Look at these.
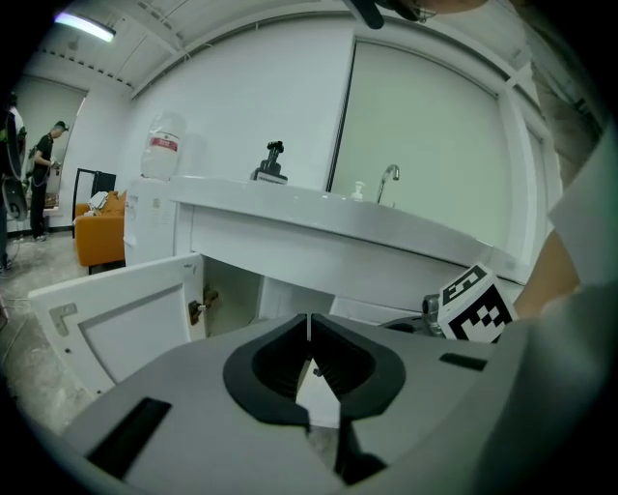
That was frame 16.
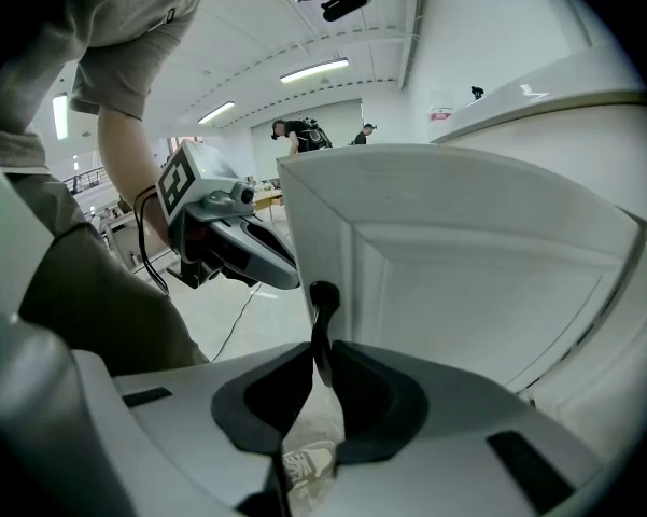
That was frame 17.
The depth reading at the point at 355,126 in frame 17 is 347 cm.
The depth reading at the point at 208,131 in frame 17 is 378 cm.
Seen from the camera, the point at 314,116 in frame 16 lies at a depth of 66 cm.
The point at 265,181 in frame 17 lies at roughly 486 cm from the camera.
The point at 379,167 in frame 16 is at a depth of 79 cm.
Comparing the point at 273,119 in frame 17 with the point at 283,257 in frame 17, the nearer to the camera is the point at 283,257 in frame 17.
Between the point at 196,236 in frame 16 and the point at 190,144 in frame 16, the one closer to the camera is the point at 196,236 in frame 16.
